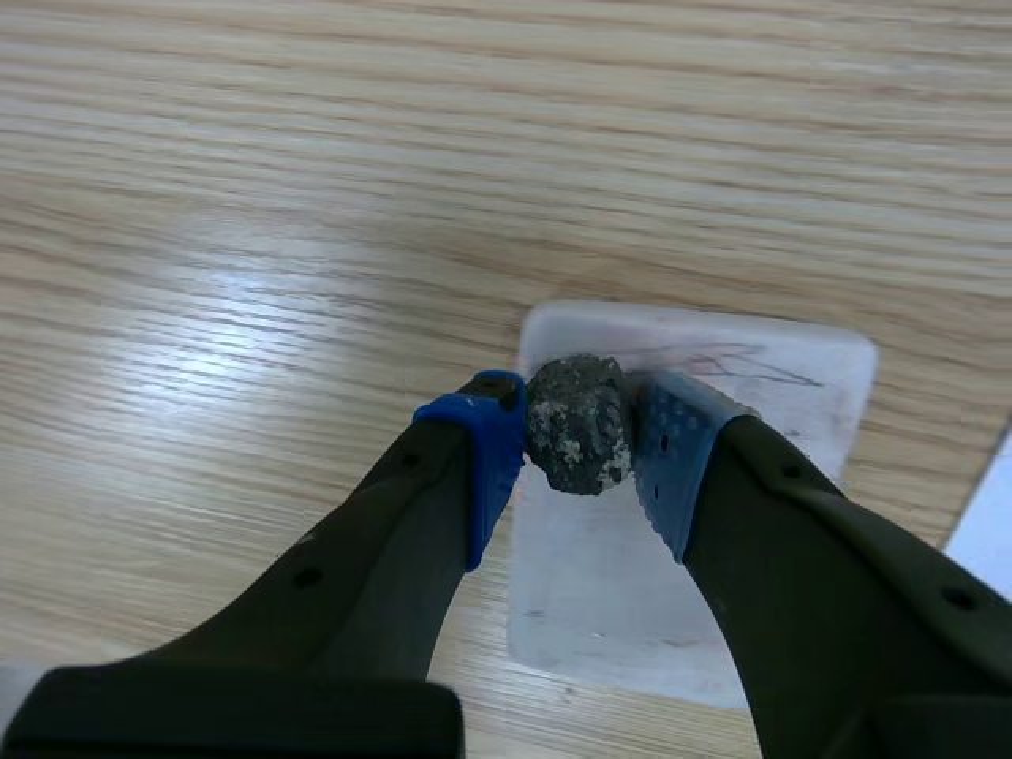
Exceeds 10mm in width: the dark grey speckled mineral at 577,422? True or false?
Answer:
True
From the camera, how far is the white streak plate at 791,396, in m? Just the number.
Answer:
0.118
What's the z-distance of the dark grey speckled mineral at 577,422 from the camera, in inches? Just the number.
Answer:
5.0
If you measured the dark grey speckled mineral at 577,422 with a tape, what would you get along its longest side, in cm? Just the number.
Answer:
3.1
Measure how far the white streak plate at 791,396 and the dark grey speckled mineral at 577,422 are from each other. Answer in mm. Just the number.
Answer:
41
